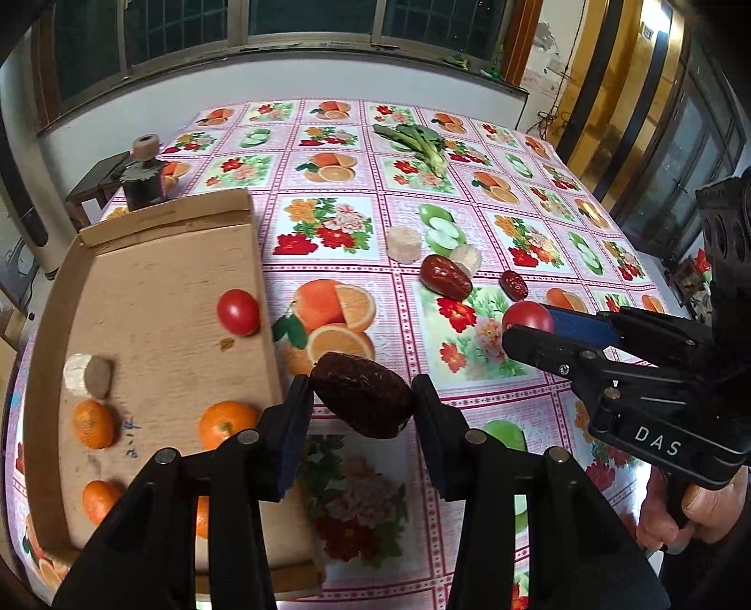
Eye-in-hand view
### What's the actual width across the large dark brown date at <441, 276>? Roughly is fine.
around 1 inch

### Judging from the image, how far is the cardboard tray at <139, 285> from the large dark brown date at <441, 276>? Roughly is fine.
around 10 inches

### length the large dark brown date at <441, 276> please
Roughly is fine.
around 2 inches

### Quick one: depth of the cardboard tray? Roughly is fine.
around 8 inches

